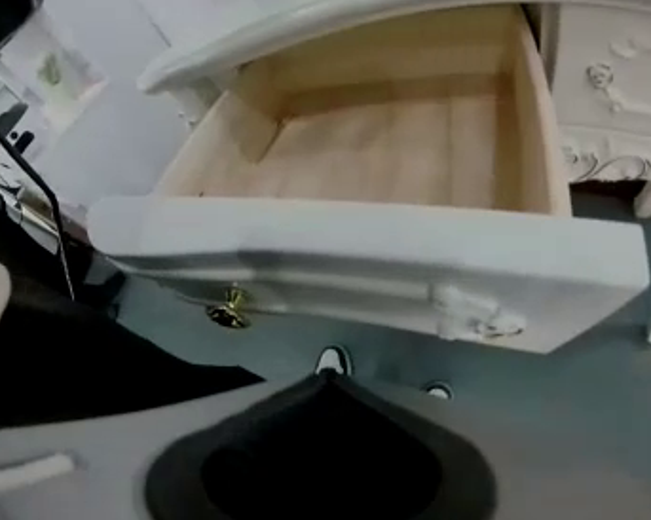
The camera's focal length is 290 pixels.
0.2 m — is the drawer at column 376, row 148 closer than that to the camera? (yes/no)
no

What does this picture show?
It shows an open, empty wooden drawer with a white front, seen from above, in a piece of white furniture.

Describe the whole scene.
A white piece of furniture with carved decoration has one drawer pulled open, showing a bare, light wood interior. The drawer front has a shiny gold-coloured knob, and below it are a grey floor and a pair of dark shoes with white toes. Dark shapes, including part of what looks like a gripper, fill the bottom and left of the view.

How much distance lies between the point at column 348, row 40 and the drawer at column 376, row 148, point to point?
0.133 m

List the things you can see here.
An open drawer, a gold-coloured knob, white carved furniture, shoes, a grey floor and some black shapes in the foreground.

